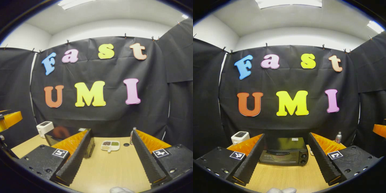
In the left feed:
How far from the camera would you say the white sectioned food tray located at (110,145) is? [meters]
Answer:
0.591 meters.
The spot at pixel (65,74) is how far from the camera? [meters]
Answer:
It's 0.955 meters away.
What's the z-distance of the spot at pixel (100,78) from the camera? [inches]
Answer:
It's roughly 34.5 inches from the lens.
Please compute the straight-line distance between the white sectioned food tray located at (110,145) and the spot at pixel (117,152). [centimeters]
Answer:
10.8 centimeters
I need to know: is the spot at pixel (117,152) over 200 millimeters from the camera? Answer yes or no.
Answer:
yes
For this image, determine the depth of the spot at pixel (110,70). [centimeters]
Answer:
It's roughly 85.2 centimeters from the lens.
